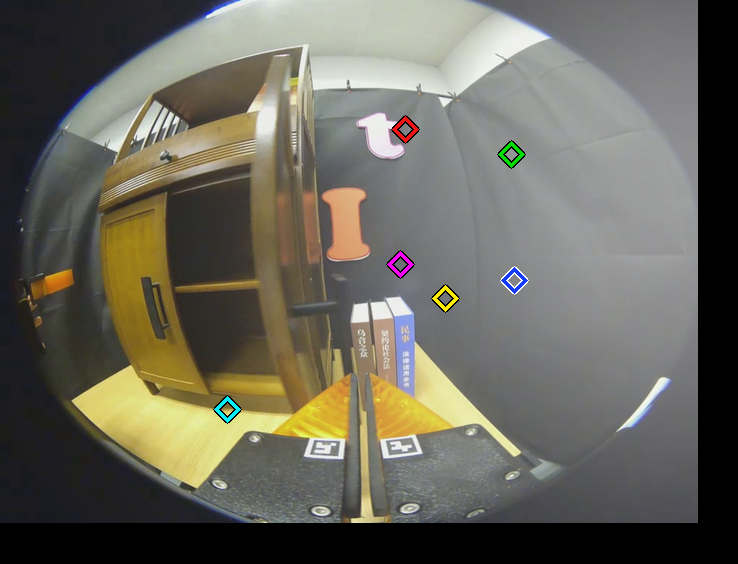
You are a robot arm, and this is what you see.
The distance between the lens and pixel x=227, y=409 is 468 millimetres.
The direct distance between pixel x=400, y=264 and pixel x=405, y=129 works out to 735 millimetres.
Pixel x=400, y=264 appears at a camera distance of 925 millimetres.
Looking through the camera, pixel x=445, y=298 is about 919 millimetres away.
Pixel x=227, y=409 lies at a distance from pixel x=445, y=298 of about 929 millimetres.
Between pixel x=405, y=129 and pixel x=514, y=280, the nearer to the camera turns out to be pixel x=514, y=280.
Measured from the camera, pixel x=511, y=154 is 658 millimetres away.
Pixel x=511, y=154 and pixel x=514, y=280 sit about 567 millimetres from each other.
